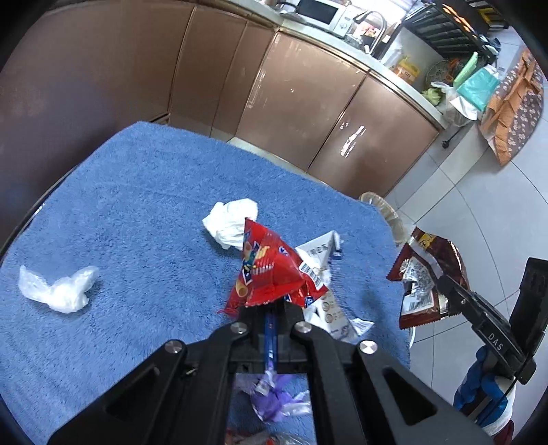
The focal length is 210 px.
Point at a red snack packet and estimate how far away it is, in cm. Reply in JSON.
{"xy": [270, 270], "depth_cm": 10.5}
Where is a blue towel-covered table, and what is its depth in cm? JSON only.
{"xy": [136, 191], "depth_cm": 22.4}
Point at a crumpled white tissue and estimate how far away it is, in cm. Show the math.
Position in the image: (231, 223)
Endpoints: (217, 243), (239, 199)
Size in the image = √((239 - 217)² + (243 - 199)²) = 49 px
Physical size ≈ 5.3 cm
Distance from the camera = focal length × physical size / size in the image = 210 × 5.3 / 49 = 22.7 cm
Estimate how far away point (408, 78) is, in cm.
86.5
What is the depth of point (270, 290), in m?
0.100
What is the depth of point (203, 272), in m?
0.206
